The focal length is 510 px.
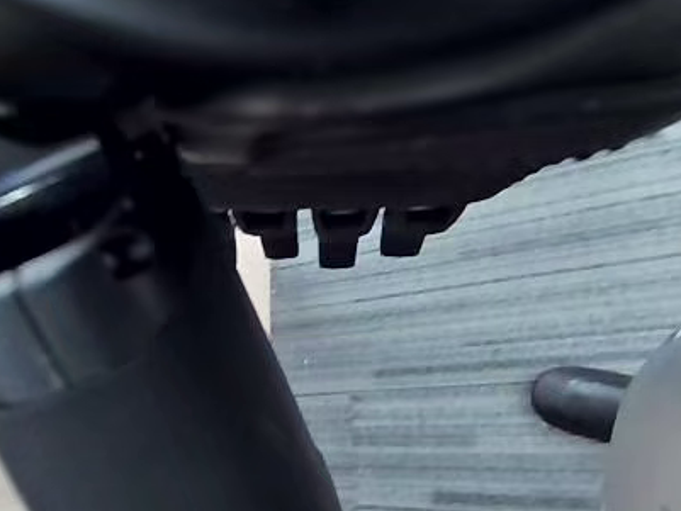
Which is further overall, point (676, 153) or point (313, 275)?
point (313, 275)

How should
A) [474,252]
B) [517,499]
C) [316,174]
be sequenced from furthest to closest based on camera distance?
[474,252]
[517,499]
[316,174]

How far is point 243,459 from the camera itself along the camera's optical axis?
0.192 feet

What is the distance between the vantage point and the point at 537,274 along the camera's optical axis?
62.0 cm

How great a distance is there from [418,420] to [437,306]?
0.460 feet

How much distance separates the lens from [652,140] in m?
0.617

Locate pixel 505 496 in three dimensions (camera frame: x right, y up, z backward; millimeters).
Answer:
(180, -264, -565)

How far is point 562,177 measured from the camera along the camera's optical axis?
0.640m

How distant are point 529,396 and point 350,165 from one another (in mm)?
585

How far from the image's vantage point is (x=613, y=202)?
2.012 feet

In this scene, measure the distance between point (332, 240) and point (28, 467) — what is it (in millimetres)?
103

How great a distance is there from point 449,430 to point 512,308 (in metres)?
0.159

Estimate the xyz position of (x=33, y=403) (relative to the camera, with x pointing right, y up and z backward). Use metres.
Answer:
(-0.032, -0.015, -0.050)

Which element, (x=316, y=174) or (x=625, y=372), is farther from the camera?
(x=625, y=372)

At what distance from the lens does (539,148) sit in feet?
0.209

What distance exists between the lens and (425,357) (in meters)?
0.637

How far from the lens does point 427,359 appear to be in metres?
0.636

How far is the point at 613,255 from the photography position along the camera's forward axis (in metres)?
0.598

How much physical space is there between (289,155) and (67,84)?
0.90 inches

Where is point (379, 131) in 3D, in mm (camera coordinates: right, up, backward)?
(4, 12, -55)

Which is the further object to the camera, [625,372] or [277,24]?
[625,372]

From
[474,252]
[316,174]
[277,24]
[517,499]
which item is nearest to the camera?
[277,24]
